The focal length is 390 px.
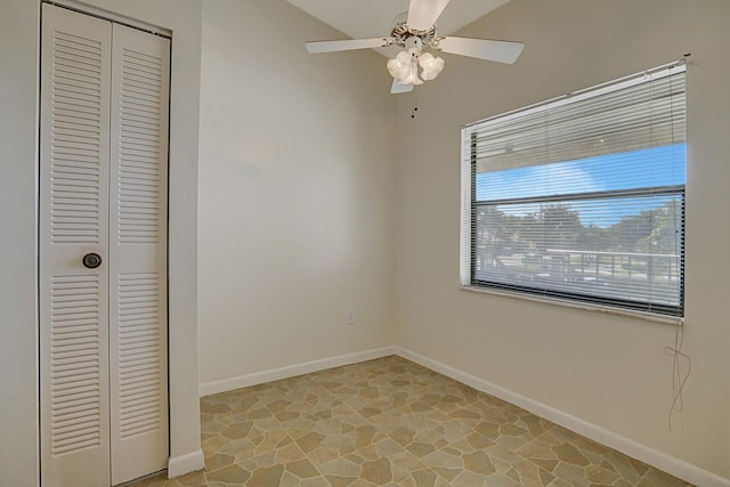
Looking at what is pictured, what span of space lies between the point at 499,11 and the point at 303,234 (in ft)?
7.36

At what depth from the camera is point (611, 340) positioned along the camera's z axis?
2.22 meters

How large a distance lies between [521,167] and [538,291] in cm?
89

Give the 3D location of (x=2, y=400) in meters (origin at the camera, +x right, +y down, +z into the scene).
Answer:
(-1.41, 0.61, 1.52)

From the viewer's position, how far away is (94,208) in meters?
1.74

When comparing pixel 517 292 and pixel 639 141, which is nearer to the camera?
pixel 639 141

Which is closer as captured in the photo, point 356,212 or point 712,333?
point 712,333

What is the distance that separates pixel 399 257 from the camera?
3793 mm

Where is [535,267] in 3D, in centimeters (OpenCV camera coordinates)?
(118, 17, 271)

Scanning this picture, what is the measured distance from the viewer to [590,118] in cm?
237

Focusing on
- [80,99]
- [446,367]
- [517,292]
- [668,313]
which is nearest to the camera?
[80,99]

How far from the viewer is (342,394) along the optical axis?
2.93m

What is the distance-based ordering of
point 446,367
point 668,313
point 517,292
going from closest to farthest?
point 668,313, point 517,292, point 446,367

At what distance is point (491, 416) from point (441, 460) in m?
0.64

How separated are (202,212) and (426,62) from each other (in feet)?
6.09

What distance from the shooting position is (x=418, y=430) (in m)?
2.40

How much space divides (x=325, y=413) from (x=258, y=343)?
84 cm

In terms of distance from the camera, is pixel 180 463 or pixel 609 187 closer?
pixel 180 463

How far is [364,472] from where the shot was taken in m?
1.99

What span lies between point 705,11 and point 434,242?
2.15m

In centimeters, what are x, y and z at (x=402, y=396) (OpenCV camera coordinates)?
(28, 113, 289)

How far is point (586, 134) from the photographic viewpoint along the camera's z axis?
2385mm

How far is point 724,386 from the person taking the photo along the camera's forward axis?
1805mm
